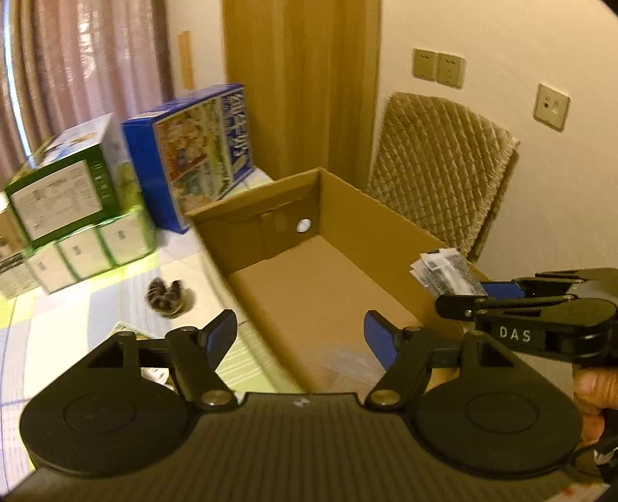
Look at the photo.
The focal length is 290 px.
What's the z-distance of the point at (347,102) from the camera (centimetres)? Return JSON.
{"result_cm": 82}

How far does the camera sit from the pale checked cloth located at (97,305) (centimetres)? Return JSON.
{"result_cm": 38}

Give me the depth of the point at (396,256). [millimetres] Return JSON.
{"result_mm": 367}

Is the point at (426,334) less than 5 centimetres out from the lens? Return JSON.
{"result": false}

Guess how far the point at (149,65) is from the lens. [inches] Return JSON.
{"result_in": 40}

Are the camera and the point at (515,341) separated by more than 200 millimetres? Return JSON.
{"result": false}

